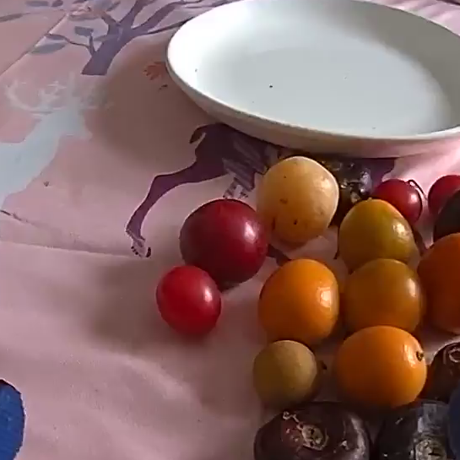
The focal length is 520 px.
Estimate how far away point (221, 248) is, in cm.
23.5
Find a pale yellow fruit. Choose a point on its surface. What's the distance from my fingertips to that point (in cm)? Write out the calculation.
Where the fingertips would meet: at (233, 376), depth: about 13.1 cm
Pale yellow fruit: at (295, 201), depth: about 25.2 cm
Ahead = object depth - fingertip depth = 25.2 - 13.1 = 12.1 cm
Right of the fingertips: about 3.0 cm
Down from the fingertips: about -5.4 cm
Straight-line distance = sqrt(ahead^2 + right^2 + down^2) = sqrt(12.1^2 + 3.0^2 + (-5.4)^2) = 13.6 cm
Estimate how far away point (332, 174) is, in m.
0.263
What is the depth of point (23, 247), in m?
0.274
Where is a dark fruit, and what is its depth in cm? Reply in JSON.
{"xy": [310, 452], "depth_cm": 16.9}
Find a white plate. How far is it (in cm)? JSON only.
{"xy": [300, 72], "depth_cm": 40.0}
